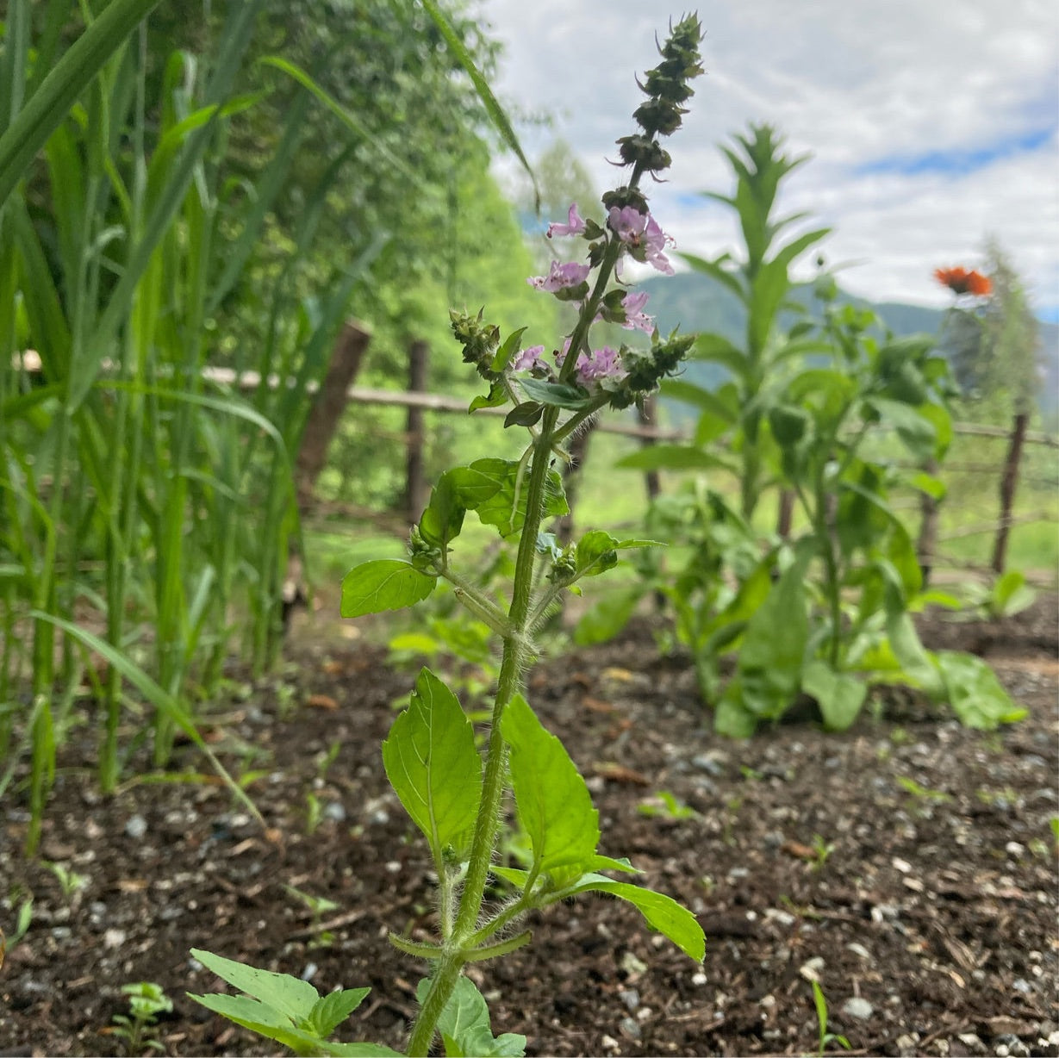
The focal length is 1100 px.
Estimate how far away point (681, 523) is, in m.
0.792
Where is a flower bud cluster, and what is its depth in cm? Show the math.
Location: (664, 97)
Endpoints: (624, 203), (694, 15)
Apparent span = sqrt((694 - 624)**2 + (203 - 15)**2) = 201 px
True span ~ 5.5 cm
Depth = focal length * true span / apparent span = 1100 * 5.5 / 201 = 30.1 cm
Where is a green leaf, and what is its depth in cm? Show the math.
Location: (435, 766)
Endpoints: (422, 670), (439, 861)
Apparent span = sqrt((439 - 422)**2 + (861 - 670)**2) = 192 px
True span ~ 5.4 cm
Depth = focal length * true span / apparent span = 1100 * 5.4 / 192 = 30.9 cm
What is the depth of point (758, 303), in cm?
78.7
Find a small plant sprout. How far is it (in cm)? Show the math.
Location: (666, 807)
Endpoints: (639, 803), (698, 813)
Apparent span = sqrt((698 - 639)**2 + (813 - 803)**2) = 60 px
True span ~ 3.0 cm
Depth = focal length * true span / apparent span = 1100 * 3.0 / 60 = 55.0 cm
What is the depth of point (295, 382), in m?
0.655
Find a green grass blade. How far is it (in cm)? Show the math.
Location: (152, 697)
Endpoints: (34, 610), (263, 820)
Apparent span = sqrt((263 - 34)**2 + (820 - 610)**2) = 311 px
True span ~ 12.8 cm
Depth = focal length * true span / apparent span = 1100 * 12.8 / 311 = 45.3 cm
